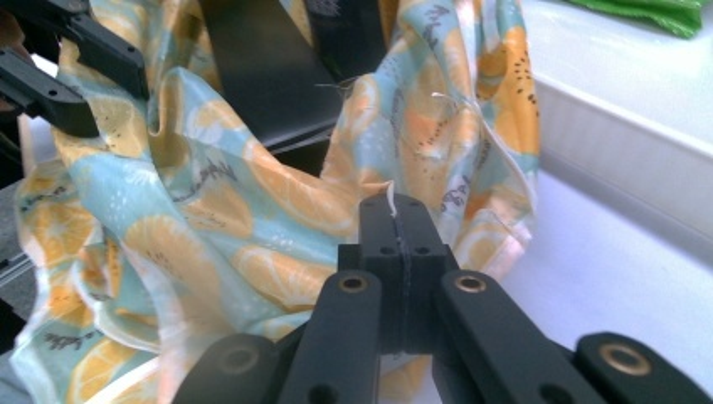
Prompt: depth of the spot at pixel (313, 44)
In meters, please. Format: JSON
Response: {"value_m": 0.191}

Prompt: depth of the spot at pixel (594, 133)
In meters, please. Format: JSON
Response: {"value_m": 0.153}

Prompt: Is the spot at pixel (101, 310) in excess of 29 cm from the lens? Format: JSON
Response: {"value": false}

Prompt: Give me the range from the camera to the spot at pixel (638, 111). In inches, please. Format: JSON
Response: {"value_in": 7.4}

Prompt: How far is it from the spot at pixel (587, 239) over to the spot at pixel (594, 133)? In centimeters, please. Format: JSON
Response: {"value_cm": 4.5}

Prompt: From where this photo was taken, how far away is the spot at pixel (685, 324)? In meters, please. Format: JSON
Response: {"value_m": 0.127}

